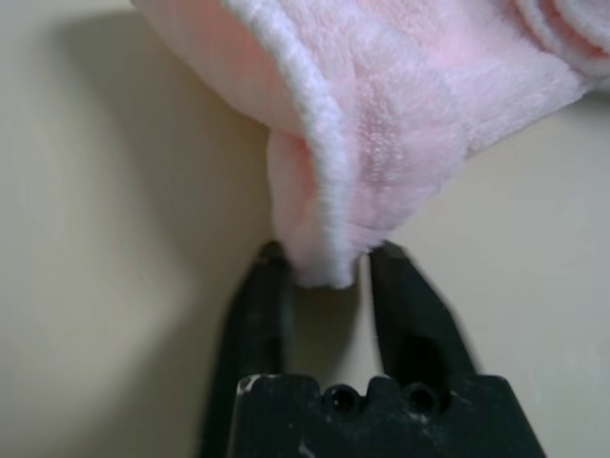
Q: distance camera point [262, 358]
(Unit: inches) Use a full sentence.
A: The z-distance from the camera to point [262, 358] is 3.0 inches.
Q: Given point [291, 393] and point [100, 53], return the one farther from the camera. Use a full sentence.
A: In terms of distance to the camera, between point [291, 393] and point [100, 53] the larger belongs to point [100, 53].
Q: Point [602, 399] and point [453, 38]: distance? (Unit: inches) Use a full sentence.
A: The distance separating point [602, 399] and point [453, 38] is roughly 5.3 inches.
Q: Estimate depth: point [453, 38]. (Unit: inches) Use a full sentence.
A: The photo places point [453, 38] at a depth of 5.3 inches.
Q: What's the z-distance of point [471, 120] from the camera? (Unit: inches) Use a full sentence.
A: As far as I can tell, point [471, 120] is 5.2 inches from the camera.
Q: How far from the camera would you say point [602, 399] is? (Unit: inches) Use a full sentence.
A: The camera is separated from point [602, 399] by 5.0 inches.
Q: distance from camera to point [562, 239]? (Unit: inches) Use a full sentence.
A: Point [562, 239] is at a depth of 5.5 inches.
